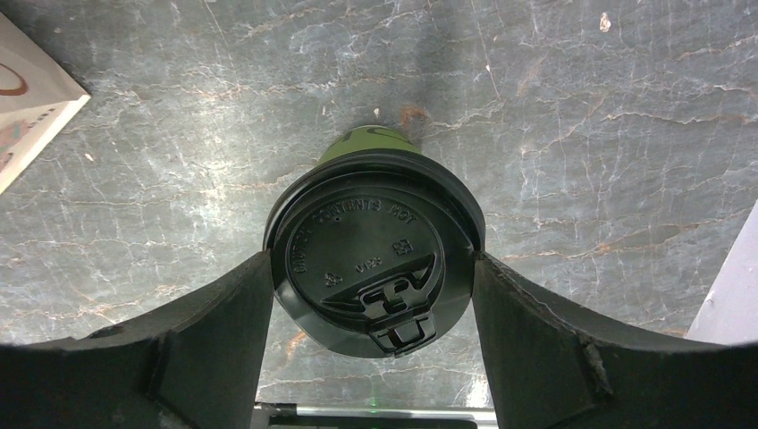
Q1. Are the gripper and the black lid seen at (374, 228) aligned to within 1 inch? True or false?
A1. True

